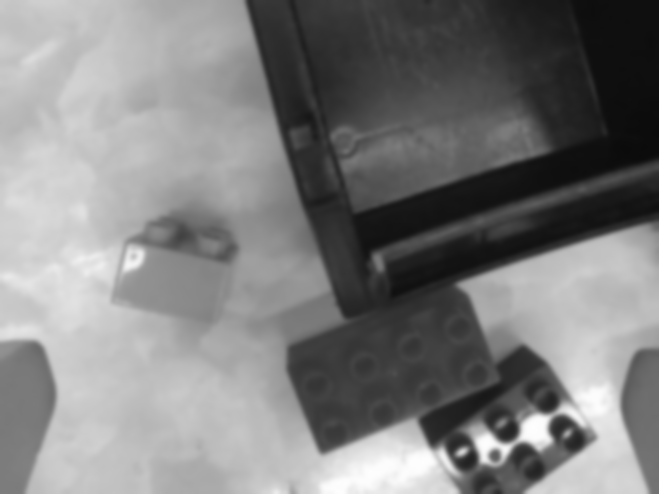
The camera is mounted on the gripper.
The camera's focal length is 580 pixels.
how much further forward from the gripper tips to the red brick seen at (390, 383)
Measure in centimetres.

~6.6 cm

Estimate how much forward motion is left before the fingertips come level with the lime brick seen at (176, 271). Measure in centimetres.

~6.8 cm

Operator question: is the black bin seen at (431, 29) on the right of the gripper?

yes

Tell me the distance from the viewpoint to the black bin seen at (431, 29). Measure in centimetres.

~20.1 cm

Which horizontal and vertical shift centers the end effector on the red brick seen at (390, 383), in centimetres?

1.7 cm right / 7.2 cm down

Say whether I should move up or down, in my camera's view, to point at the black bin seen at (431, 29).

up

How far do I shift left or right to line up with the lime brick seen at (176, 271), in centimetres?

4.7 cm left

